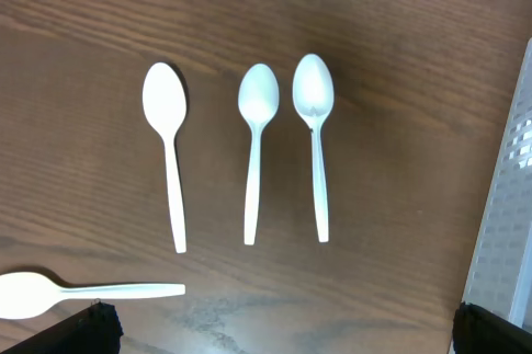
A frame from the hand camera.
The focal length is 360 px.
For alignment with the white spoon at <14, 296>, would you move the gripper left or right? left
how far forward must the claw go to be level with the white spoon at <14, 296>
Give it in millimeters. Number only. 161
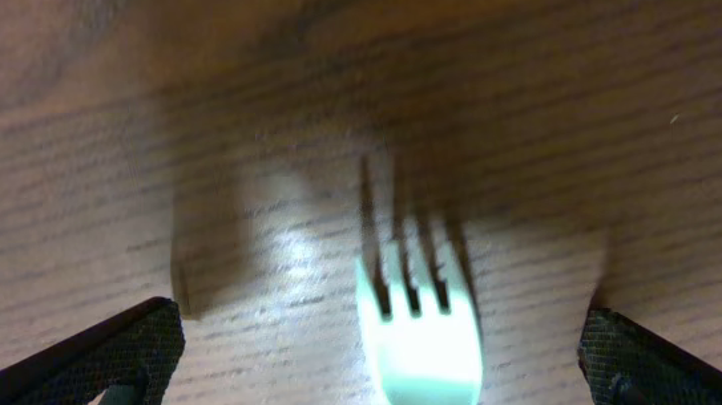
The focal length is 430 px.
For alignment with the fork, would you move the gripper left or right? right
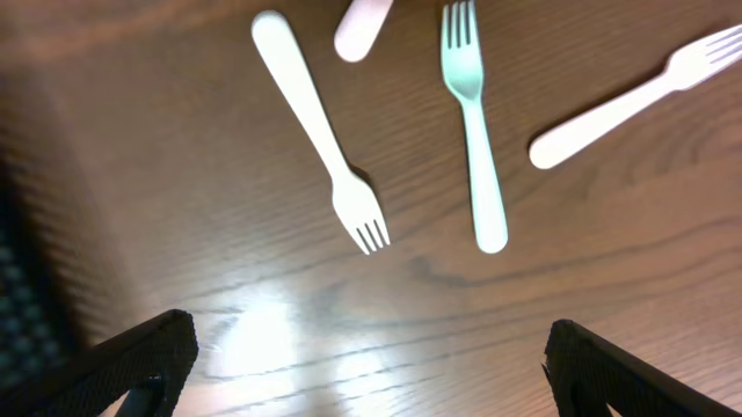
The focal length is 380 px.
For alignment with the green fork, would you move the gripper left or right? right
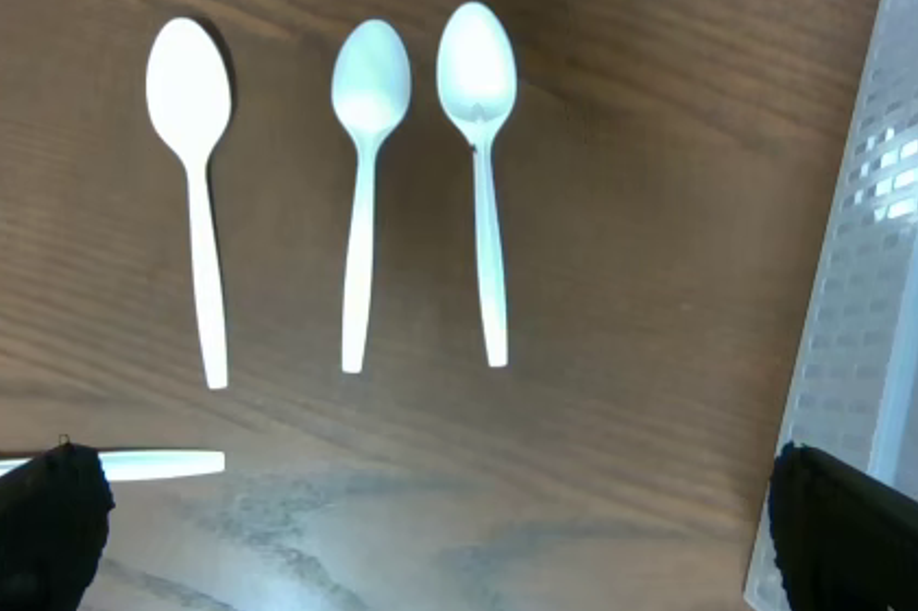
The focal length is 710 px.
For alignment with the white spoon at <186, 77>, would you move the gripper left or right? left
